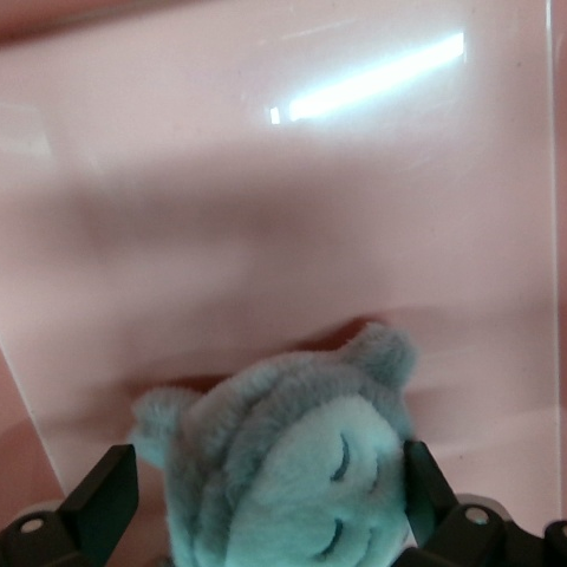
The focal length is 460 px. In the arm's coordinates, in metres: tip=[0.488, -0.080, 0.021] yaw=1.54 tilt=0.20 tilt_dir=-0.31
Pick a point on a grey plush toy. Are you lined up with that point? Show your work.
Grey plush toy: at (295, 467)
Where the gripper would land: (269, 451)
Gap right in the picture ≈ 0.012 m
Gap up in the picture ≈ 0.013 m (measured in the arm's xy plane; from this camera angle, the point appears below the landing spot)
Picture right, in the arm's axes = (cos(yaw), sin(yaw)) = (cos(1.54), sin(1.54)) = (0.031, 1.000)
Picture up, in the arm's axes = (-sin(yaw), cos(yaw)) = (-1.000, 0.031)
Move = gap right * picture right + gap up * picture up = 0.012 * (0.031, 1.000) + 0.013 * (-1.000, 0.031) = (-0.013, 0.012) m
Goal = tip + move = (0.488, -0.080) + (-0.013, 0.012) = (0.475, -0.068) m
Length of the move = sqrt((-0.013)^2 + 0.012^2) = 0.018 m
Lined up (within 0.02 m)? 0.018 < 0.02, so yes
